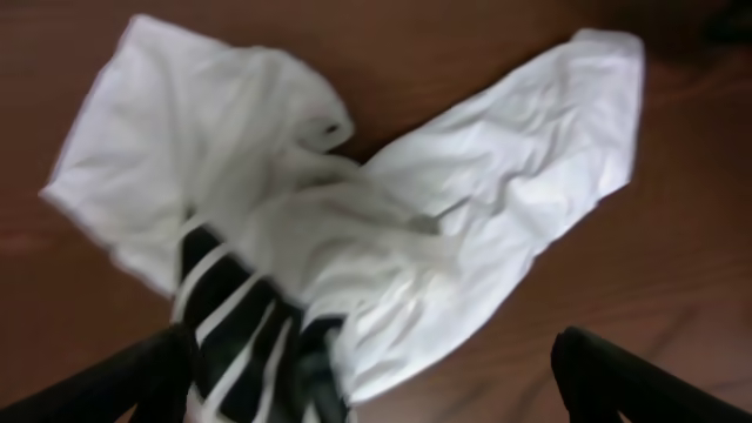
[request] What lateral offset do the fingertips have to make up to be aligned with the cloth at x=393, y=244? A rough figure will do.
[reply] right by 1 centimetre
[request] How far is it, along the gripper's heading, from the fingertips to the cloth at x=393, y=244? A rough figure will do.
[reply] around 15 centimetres
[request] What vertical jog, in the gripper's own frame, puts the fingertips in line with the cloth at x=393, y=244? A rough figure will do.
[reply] down by 6 centimetres
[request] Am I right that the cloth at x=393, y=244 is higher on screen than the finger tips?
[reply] yes
